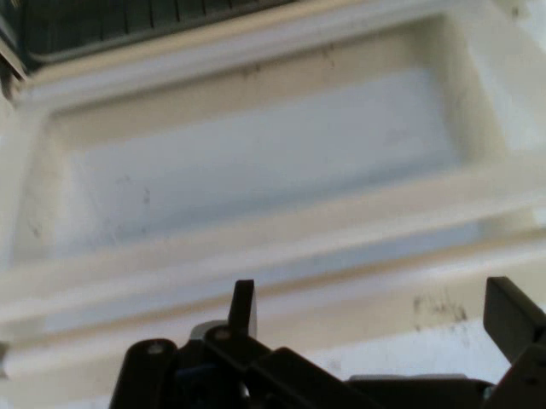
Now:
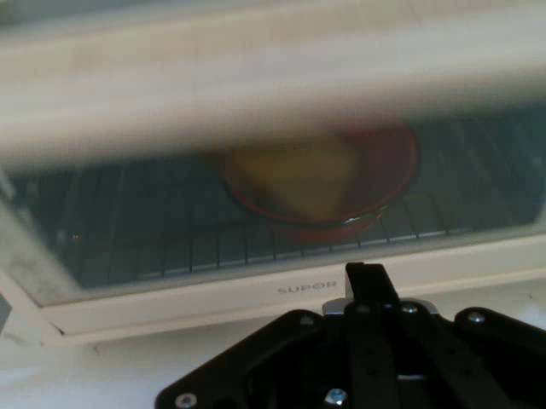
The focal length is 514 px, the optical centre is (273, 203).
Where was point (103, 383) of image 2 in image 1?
[63, 128]
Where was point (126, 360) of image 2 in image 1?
[80, 108]
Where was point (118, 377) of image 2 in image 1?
[75, 122]
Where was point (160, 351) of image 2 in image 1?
[109, 98]
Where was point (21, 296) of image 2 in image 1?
out of view
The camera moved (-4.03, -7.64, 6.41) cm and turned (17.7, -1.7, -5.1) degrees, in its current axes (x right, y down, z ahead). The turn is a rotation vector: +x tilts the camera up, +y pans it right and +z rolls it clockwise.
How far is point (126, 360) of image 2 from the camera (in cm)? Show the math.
Same point in image 1: (80, 108)
Lens distortion: small
Without the rotation = (80, 108) rotated by (-17.7, 1.7, 5.1) degrees = (102, 252)
Parallax in y = 252 − 360 = -108 px
Pixels from centre = 252 − 203 = 49 px
Depth = (focal length × move down − pixels from centre × move ahead) ÷ parallax = (514 × (-7.64) − 49 × 6.41) ÷ (-108) = (-3926.96 − 314.09) ÷ (-108) = -4241.05 ÷ (-108) = 39.3 cm
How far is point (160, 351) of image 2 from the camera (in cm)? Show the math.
Same point in image 1: (109, 98)
Lens distortion: small
Without the rotation = (109, 98) rotated by (-17.7, 1.7, 5.1) degrees = (131, 245)
Parallax in y = 245 − 351 = -106 px
Pixels from centre = 245 − 203 = 42 px
Depth = (focal length × move down − pixels from centre × move ahead) ÷ parallax = (514 × (-7.64) − 42 × 6.41) ÷ (-106) = (-3926.96 − 269.22) ÷ (-106) = -4196.18 ÷ (-106) = 39.6 cm
